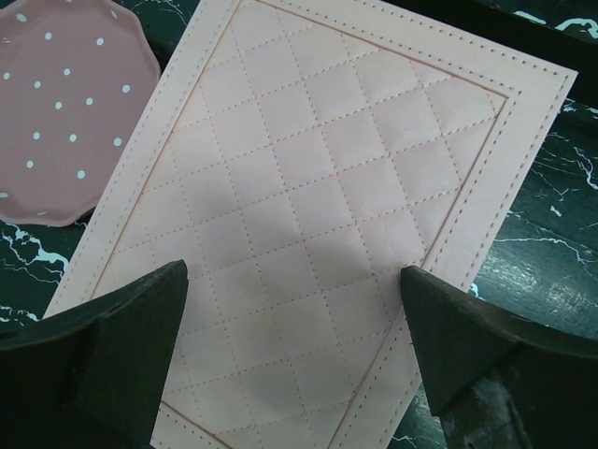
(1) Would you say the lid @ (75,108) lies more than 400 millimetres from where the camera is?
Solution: No.
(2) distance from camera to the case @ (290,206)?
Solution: The camera is 161 millimetres from the case @ (290,206).
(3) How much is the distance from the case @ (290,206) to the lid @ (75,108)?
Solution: My estimate is 246 millimetres.
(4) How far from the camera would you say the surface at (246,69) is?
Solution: 172 millimetres, roughly.
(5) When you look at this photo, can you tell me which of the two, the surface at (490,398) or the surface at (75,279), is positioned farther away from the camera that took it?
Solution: the surface at (75,279)
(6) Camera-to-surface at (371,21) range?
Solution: Close to 160 millimetres.
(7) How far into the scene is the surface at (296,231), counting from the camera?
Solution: 159 millimetres from the camera.
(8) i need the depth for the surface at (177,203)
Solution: Roughly 173 millimetres from the viewpoint.
